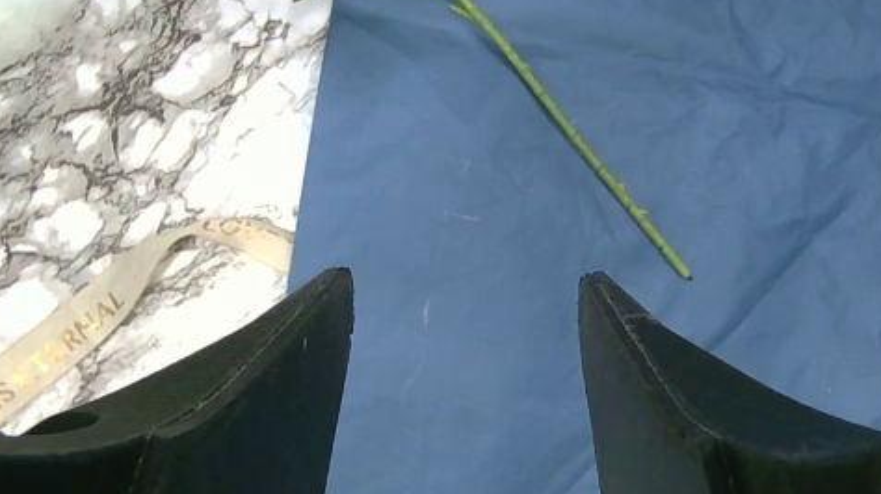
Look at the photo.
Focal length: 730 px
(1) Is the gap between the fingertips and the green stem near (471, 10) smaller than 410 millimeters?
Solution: yes
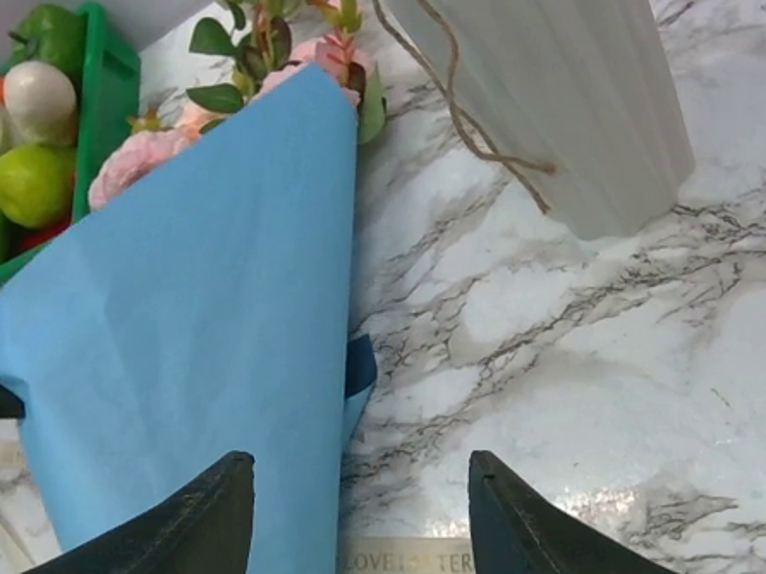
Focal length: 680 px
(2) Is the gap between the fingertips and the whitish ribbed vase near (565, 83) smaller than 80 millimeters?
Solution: no
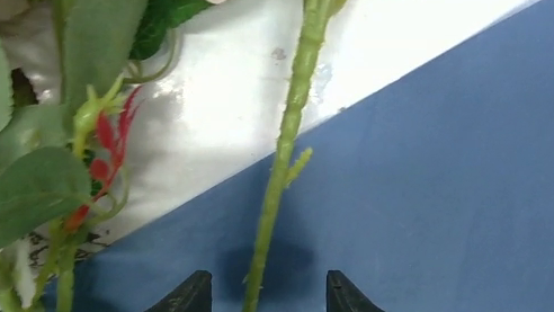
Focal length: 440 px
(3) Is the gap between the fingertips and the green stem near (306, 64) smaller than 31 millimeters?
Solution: no
